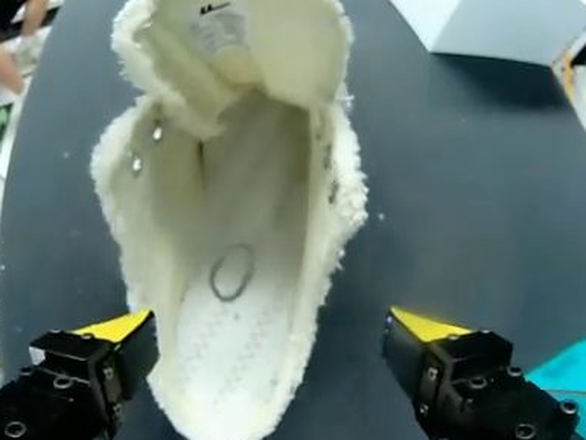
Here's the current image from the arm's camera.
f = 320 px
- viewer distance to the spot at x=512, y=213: 0.239m
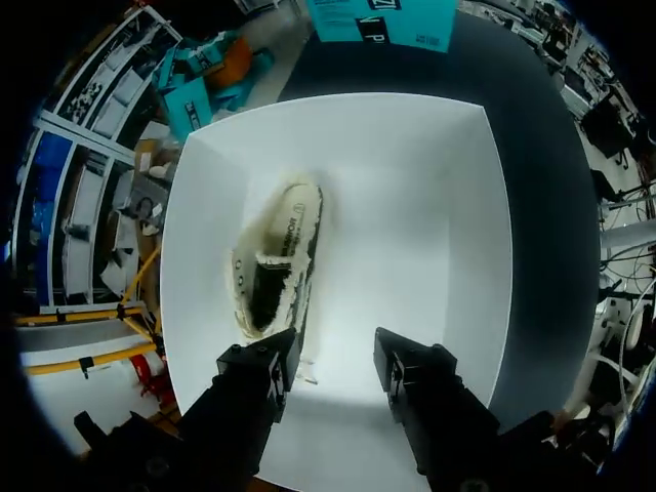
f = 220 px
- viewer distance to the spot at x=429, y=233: 0.252m
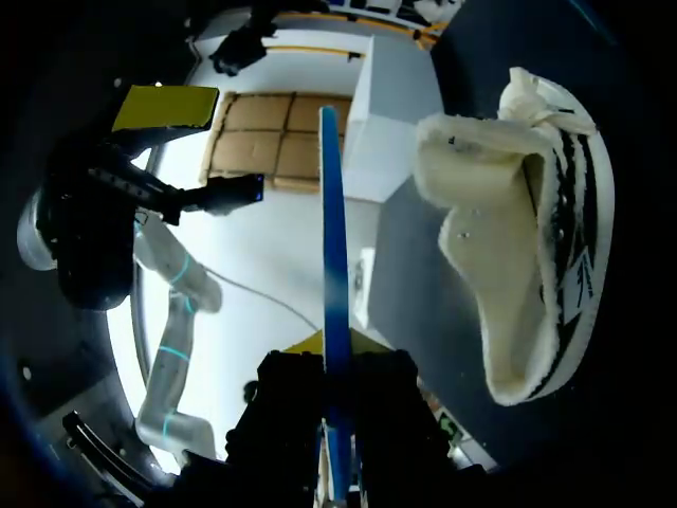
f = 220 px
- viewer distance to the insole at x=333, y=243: 0.088m
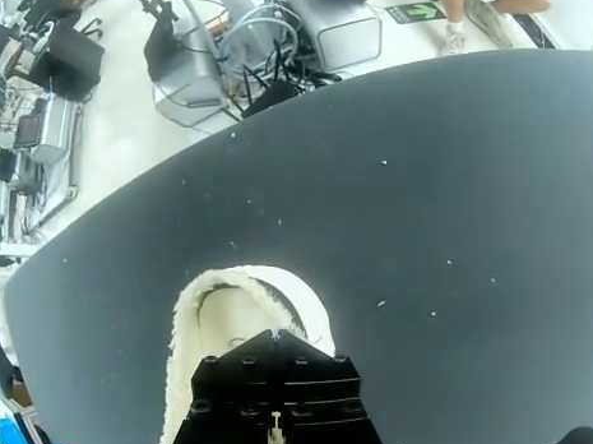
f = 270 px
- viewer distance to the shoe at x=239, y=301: 0.110m
